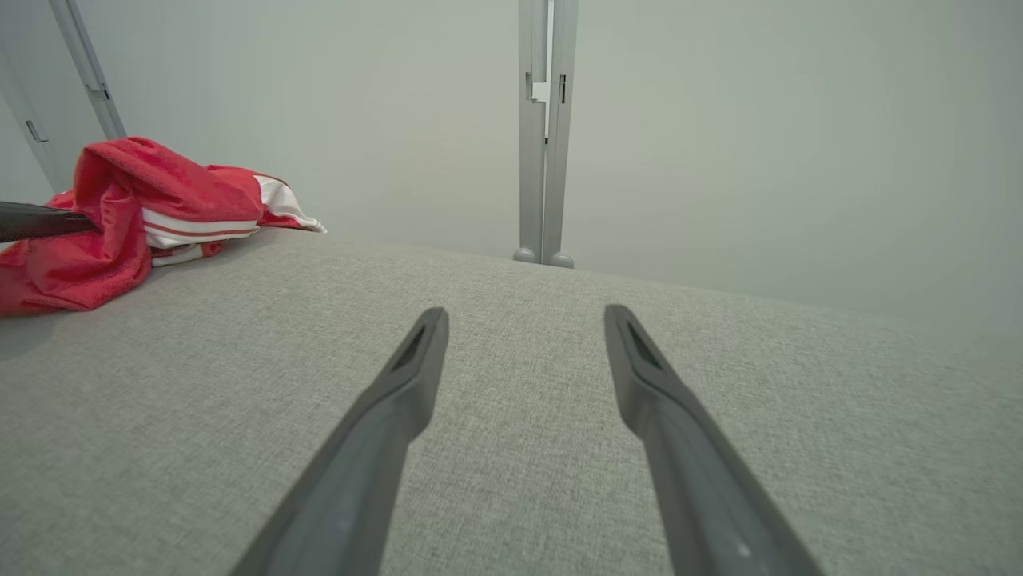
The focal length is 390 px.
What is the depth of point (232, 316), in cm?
25.7
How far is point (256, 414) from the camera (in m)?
0.18
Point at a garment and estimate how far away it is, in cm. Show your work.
Pixel: (136, 217)
Opposite edges: (118, 139), (160, 265)
Size in pixels = √((160 − 118)² + (265 − 139)²) = 133 px
Physical size ≈ 10.4 cm
Distance = focal length × physical size ÷ size in pixels = 390 × 10.4 ÷ 133 = 30.5 cm
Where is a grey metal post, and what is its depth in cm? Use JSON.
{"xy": [532, 160], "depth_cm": 59.9}
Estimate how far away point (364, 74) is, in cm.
62.5
